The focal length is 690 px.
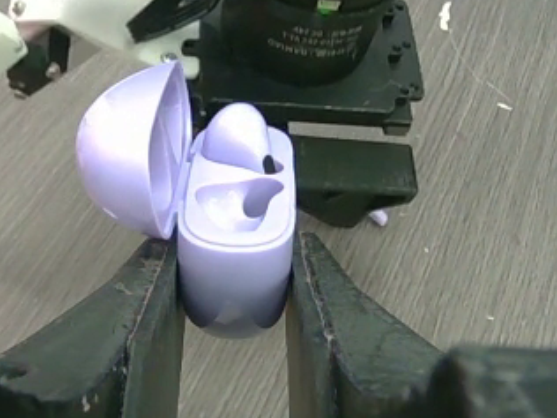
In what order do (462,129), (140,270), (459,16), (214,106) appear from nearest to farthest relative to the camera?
(140,270), (214,106), (462,129), (459,16)

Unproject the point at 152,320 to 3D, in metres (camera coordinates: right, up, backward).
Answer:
(-0.017, -0.015, -0.095)

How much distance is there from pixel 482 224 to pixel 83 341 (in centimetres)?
28.6

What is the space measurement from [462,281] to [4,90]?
1.029ft

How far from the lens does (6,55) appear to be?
0.229m

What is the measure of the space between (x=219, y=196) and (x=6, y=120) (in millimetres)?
346

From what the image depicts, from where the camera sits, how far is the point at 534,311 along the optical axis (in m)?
0.311

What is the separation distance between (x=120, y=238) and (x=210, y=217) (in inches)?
9.77

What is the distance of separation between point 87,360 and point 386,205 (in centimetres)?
21.4

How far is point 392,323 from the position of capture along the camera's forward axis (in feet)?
0.315

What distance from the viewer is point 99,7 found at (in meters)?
0.227

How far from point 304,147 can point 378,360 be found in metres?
0.181

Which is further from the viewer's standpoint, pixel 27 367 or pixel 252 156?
pixel 252 156

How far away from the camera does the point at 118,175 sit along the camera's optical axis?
109mm

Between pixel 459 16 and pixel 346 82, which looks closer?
pixel 346 82

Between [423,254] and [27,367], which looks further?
[423,254]

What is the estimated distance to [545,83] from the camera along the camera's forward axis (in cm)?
40.2

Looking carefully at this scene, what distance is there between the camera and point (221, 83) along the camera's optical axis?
0.767 ft

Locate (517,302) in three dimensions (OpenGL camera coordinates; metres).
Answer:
(0.105, -0.041, -0.315)

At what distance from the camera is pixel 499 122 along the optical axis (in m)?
0.385

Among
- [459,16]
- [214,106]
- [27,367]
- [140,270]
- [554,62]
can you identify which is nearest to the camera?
[27,367]

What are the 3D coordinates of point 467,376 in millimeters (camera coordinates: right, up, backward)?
(10, -9, -39)

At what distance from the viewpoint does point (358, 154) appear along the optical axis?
10.31 inches
